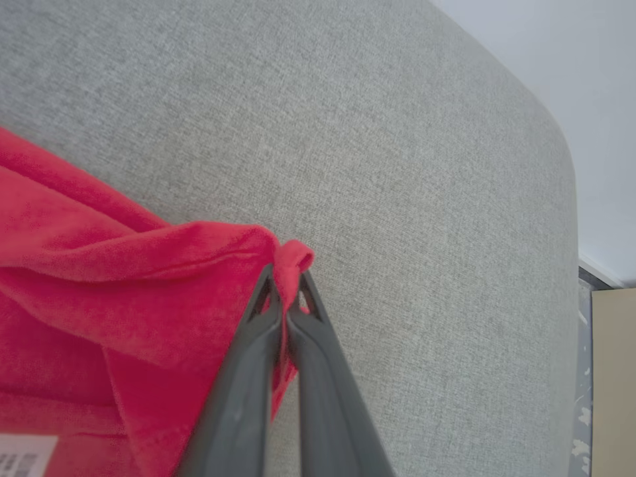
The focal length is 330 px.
Prompt: From this vantage point, how far off is point (566, 453), in mm?
Response: approximately 214 millimeters

Prompt: Tell me the distance from the viewpoint to point (635, 258). (in mm)
Response: approximately 723 millimeters

Prompt: So how far away from us is point (35, 189) in this picture, in mm?
Response: approximately 92 millimeters

